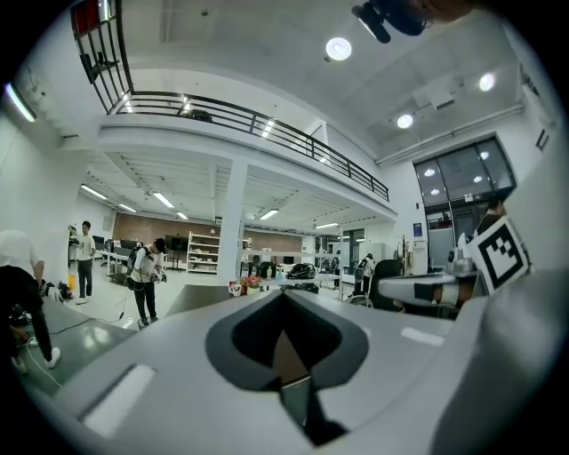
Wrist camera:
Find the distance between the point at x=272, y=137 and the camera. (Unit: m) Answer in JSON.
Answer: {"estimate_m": 2.22}
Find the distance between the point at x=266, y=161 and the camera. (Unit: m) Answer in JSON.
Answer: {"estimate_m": 1.77}
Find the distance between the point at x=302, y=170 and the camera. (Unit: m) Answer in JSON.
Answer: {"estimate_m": 2.05}
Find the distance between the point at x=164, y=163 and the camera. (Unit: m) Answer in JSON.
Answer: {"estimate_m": 1.81}
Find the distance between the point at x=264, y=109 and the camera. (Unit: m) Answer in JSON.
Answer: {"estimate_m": 3.16}
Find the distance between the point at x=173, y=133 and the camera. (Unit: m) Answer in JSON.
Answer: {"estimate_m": 1.21}
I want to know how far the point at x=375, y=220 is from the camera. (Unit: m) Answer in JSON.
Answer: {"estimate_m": 4.47}
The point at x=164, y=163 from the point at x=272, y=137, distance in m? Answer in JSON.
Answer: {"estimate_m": 2.03}
